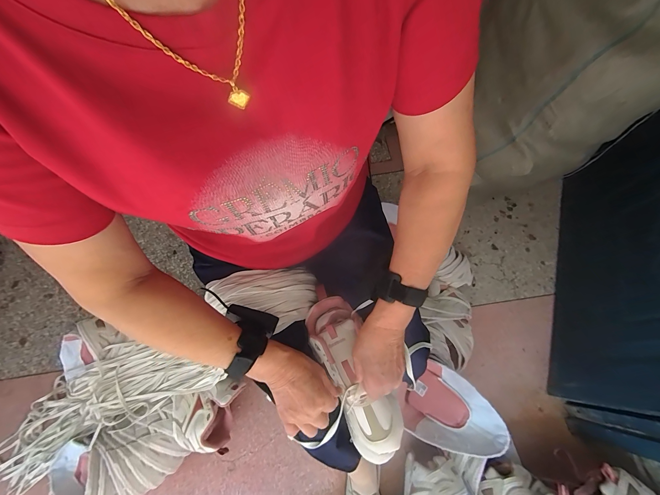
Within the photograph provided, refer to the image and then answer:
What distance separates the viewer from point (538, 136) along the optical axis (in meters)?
0.684

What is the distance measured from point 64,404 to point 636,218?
5.580 ft

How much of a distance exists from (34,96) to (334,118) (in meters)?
0.172

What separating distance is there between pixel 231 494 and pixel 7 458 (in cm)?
67.8

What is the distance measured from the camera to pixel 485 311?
865mm

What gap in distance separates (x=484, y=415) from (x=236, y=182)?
0.634m

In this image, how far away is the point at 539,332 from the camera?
82.1 centimetres

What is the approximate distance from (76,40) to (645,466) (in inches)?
43.72

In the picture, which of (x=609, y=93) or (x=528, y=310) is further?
(x=528, y=310)

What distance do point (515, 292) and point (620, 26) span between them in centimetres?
67.0

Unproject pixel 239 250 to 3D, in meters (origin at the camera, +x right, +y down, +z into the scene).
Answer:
(-0.123, 0.003, 0.383)

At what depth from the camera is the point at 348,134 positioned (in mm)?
220

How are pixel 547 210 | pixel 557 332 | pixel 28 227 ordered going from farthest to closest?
pixel 547 210, pixel 557 332, pixel 28 227

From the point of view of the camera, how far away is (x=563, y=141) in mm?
664

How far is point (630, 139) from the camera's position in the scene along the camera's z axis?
93.0 centimetres

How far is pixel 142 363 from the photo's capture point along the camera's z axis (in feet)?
2.351

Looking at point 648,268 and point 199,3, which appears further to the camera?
point 648,268

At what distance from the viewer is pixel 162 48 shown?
0.520 feet

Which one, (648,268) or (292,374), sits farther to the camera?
(648,268)

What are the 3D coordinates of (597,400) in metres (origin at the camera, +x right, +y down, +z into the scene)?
(0.598, 0.342, 0.626)

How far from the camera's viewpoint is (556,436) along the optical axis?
75.6 centimetres

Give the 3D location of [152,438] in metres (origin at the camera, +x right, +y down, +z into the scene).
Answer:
(-0.423, 0.455, 0.667)

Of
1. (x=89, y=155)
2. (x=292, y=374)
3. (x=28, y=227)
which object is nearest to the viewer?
(x=89, y=155)
